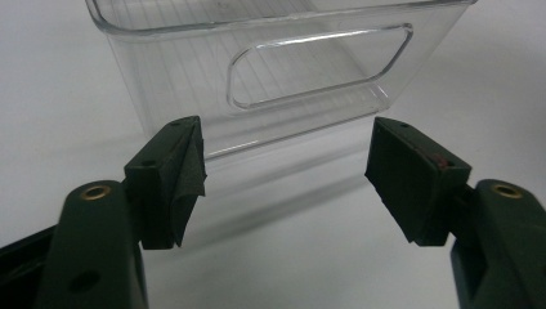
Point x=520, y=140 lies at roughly 200 mm from the camera.
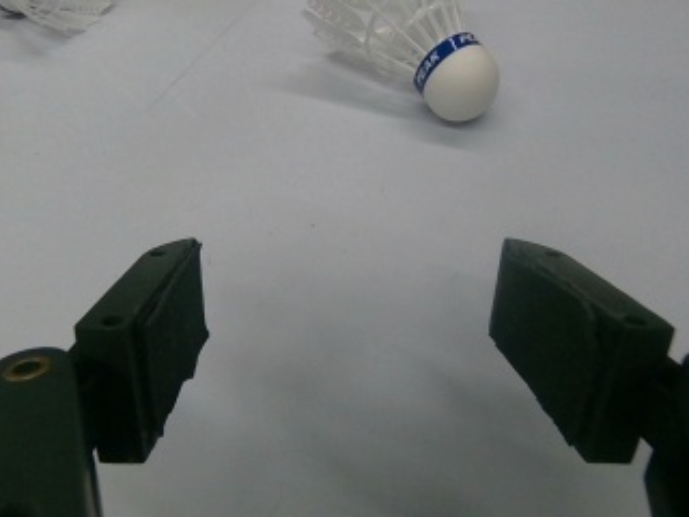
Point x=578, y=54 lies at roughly 195 mm from the camera.
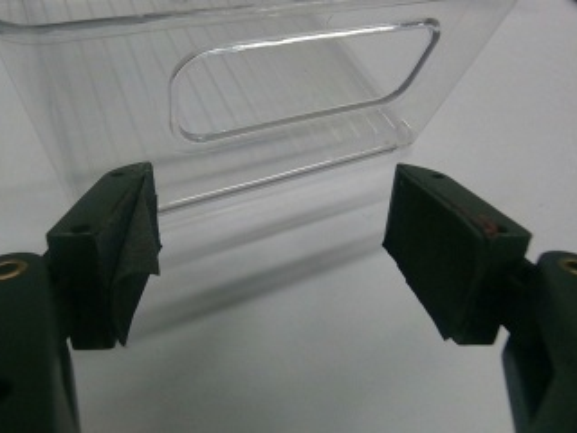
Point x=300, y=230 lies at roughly 158 mm from the camera.
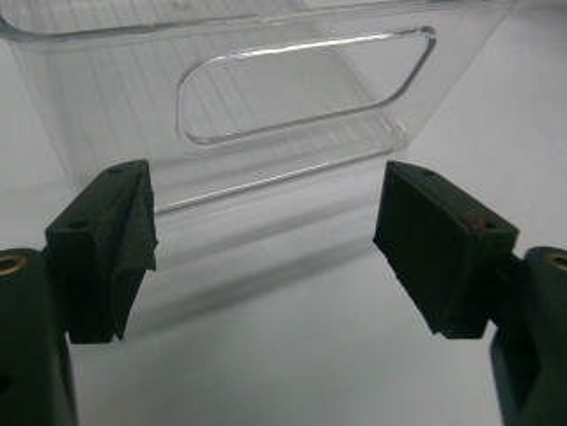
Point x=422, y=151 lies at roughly 199 mm from the camera.
